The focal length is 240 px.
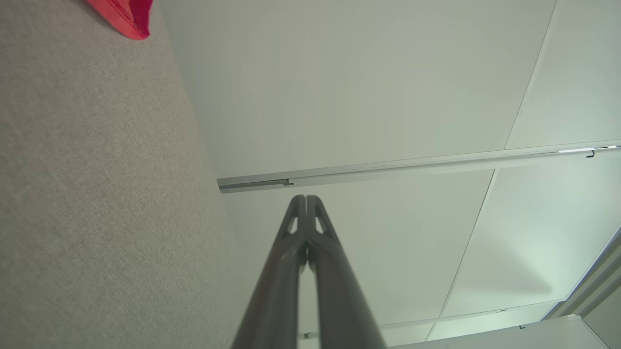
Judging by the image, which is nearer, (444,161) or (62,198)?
(62,198)

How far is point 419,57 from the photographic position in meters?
0.473

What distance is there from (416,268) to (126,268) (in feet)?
2.769

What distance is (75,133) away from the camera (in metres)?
0.162

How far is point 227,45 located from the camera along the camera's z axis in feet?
1.500

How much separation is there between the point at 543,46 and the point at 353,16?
1.374 feet

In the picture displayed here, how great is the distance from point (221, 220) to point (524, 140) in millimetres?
741

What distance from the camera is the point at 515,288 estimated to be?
2.973ft

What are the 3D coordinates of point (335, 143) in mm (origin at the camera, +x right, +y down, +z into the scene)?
(64, -60, 559)

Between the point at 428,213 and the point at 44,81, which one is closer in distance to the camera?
the point at 44,81

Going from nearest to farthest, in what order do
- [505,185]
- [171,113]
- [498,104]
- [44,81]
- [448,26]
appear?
[44,81]
[171,113]
[448,26]
[498,104]
[505,185]

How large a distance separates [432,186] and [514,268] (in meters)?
0.555

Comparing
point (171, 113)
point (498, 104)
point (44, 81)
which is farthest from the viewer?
point (498, 104)

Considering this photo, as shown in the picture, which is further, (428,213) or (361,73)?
(428,213)

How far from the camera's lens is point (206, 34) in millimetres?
454

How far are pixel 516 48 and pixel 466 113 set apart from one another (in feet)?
0.518

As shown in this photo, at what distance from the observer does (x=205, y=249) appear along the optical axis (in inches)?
13.78

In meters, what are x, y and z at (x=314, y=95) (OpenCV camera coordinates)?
(0.015, -0.153, 0.497)

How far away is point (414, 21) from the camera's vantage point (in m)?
0.444

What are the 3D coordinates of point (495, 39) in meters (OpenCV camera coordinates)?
(0.381, -0.264, 0.467)

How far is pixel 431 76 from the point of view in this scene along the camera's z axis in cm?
49.3

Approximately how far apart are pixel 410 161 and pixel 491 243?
1.515 feet

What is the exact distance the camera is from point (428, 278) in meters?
0.842
